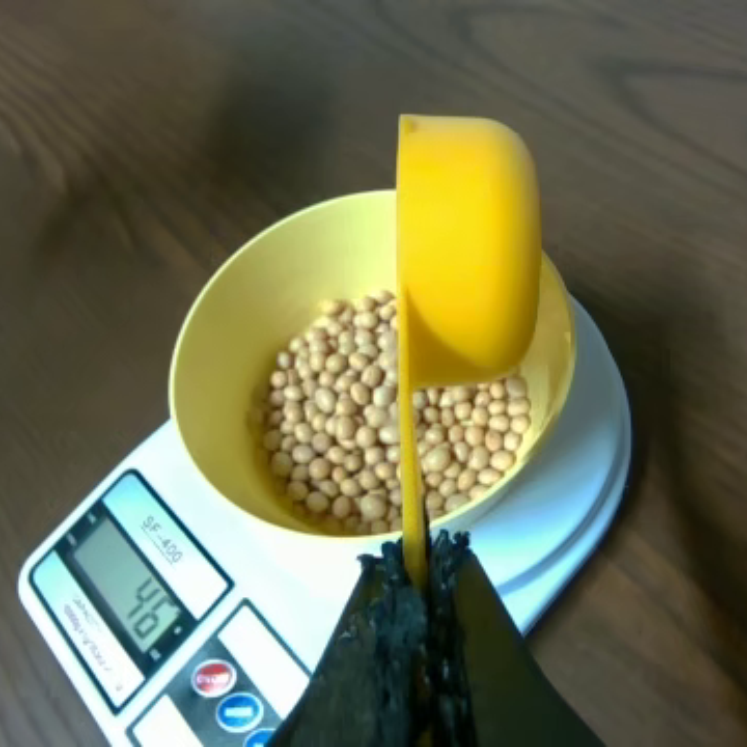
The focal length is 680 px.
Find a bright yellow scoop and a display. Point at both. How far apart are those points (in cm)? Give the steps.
Bright yellow scoop: at (488, 247), depth ≈ 11.4 cm
Display: at (140, 600), depth ≈ 23.3 cm
Difference in the image plane ≈ 14.6 cm
Depth difference = 23.3 - 11.4 = 11.9 cm
Distance = √(difference in the image plane² + depth difference²) = √(14.6² + 11.9²) = 18.8 cm
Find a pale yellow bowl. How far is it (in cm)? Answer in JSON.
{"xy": [318, 258], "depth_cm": 23.6}
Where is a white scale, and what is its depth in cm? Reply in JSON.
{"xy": [185, 619], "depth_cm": 22.6}
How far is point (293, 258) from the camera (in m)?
0.23
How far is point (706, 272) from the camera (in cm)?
29.0
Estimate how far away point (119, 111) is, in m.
0.43
